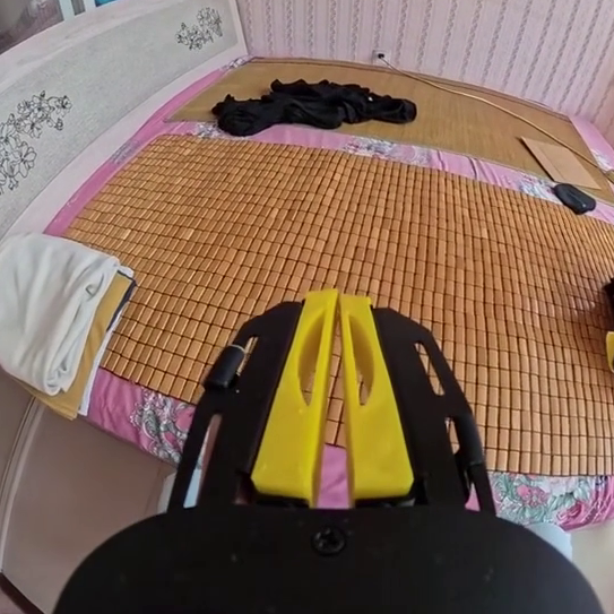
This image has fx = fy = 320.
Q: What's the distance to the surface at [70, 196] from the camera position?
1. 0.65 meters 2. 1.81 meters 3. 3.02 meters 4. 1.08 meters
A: 4
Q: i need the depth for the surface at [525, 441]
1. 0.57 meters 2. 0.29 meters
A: 1
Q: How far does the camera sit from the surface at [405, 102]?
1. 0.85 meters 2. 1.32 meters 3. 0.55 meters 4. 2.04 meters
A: 2
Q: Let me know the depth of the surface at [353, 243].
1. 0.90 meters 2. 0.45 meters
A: 1
